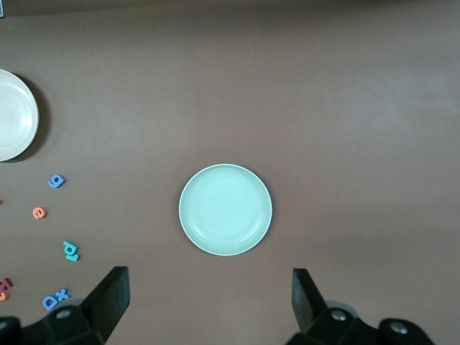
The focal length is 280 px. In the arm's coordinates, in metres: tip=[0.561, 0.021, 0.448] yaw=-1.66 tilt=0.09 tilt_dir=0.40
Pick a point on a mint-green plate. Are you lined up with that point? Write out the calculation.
Mint-green plate: at (226, 201)
Where the gripper would land: (233, 192)
Offset right in the picture: about -0.016 m
Offset up in the picture: about -0.019 m
Picture right, in the arm's axes = (cos(yaw), sin(yaw)) = (cos(-1.66), sin(-1.66)) = (-0.089, -0.996)
Picture up, in the arm's axes = (-sin(yaw), cos(yaw)) = (0.996, -0.089)
Move = offset right * picture right + offset up * picture up = -0.016 * (-0.089, -0.996) + (-0.019) * (0.996, -0.089) = (-0.018, 0.018) m
Goal = tip + move = (0.561, 0.021) + (-0.018, 0.018) = (0.543, 0.039) m
Length of the move = sqrt((-0.018)^2 + 0.018^2) = 0.025 m
Lined up (within 0.02 m)? 0.025 >= 0.02, so no
